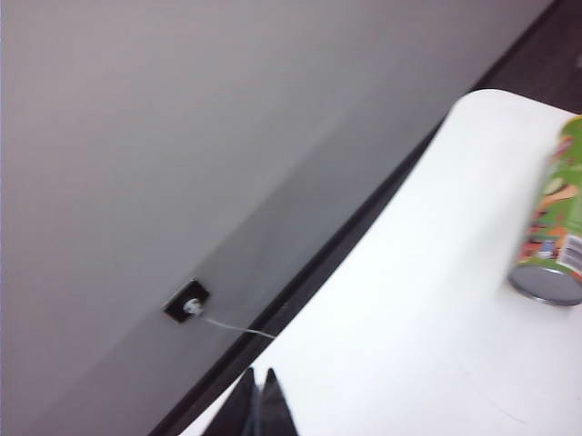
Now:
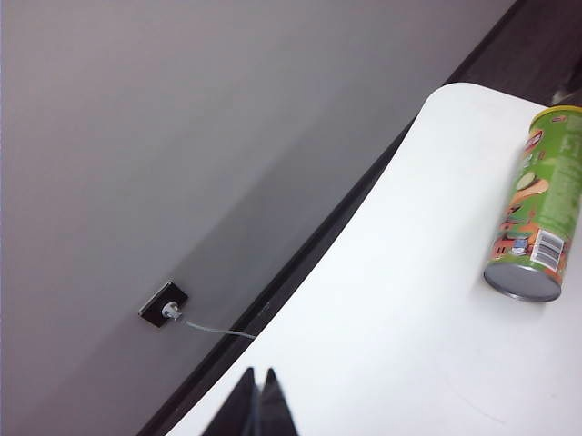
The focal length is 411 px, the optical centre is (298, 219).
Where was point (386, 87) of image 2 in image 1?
[410, 93]
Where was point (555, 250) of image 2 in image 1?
[581, 254]
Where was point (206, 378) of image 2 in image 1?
[224, 375]
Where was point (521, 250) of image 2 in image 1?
[548, 253]
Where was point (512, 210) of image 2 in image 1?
[539, 214]
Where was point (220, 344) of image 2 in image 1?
[238, 343]
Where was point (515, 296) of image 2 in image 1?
[540, 299]
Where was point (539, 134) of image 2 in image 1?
[569, 141]
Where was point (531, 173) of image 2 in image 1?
[559, 178]
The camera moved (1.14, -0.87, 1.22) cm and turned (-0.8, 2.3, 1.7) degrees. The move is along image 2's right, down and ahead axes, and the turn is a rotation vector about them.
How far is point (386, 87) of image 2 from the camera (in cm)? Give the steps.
Same point in image 1: (410, 93)
Lens distortion: small
Without the rotation = (410, 93) rotated by (0.8, -2.3, -1.7) degrees = (389, 85)
Disparity in x = 389 - 386 = 3 px, too small to triangulate
Depth ≈ 110.8 cm
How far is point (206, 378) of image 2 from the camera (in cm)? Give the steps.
Same point in image 1: (224, 375)
Lens distortion: small
Without the rotation = (224, 375) rotated by (0.8, -2.3, -1.7) degrees = (212, 372)
Disparity in x = 212 - 206 = 6 px, too small to triangulate
Depth ≈ 109.6 cm
